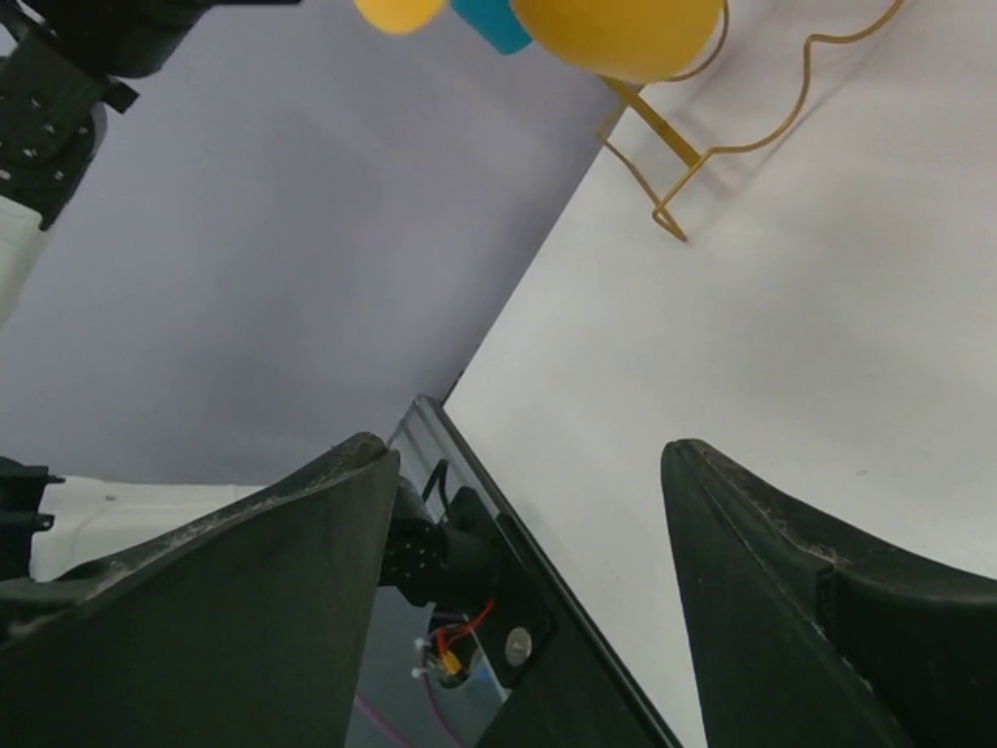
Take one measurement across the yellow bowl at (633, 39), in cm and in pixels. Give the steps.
Physical span ~ 8.6 cm
Opposite edges: (538, 41), (708, 41)
Span in pixels = 708 - 538 = 170 px
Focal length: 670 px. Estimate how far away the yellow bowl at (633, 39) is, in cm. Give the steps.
Depth = focal length * physical span / span in pixels = 670 * 8.6 / 170 = 33.9 cm
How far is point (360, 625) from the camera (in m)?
0.12
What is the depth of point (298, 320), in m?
0.73
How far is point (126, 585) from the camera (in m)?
0.07
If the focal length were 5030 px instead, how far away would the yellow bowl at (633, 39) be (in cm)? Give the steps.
Depth = focal length * physical span / span in pixels = 5030 * 8.6 / 170 = 254.5 cm
